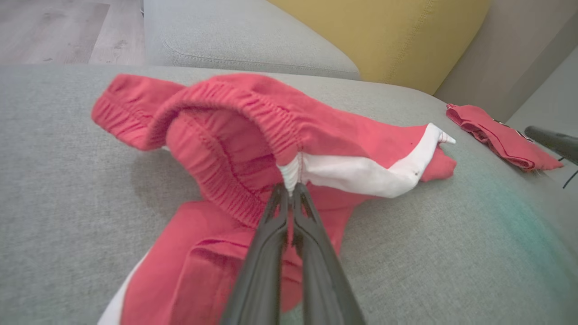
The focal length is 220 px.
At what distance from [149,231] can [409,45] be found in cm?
74.9

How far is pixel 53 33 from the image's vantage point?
3.384 ft

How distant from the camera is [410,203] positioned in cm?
19.4

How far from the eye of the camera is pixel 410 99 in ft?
1.407

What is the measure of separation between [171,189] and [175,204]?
0.040 ft

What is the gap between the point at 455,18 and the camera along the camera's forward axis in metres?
0.578

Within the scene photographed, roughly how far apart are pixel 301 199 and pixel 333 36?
893 mm

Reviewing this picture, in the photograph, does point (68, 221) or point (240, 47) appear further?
point (240, 47)

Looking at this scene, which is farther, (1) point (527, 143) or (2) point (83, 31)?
(2) point (83, 31)

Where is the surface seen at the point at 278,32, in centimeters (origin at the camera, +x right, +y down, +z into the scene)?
(-2.6, -37.3, 58.4)

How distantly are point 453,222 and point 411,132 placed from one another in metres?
0.105

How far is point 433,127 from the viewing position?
25.3 centimetres

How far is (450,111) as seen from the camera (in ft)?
1.342

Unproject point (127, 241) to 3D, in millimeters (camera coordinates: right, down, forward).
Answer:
(-86, 37, 115)

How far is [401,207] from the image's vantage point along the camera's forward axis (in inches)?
7.37

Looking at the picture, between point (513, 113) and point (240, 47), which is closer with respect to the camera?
point (240, 47)

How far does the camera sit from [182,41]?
0.448 m
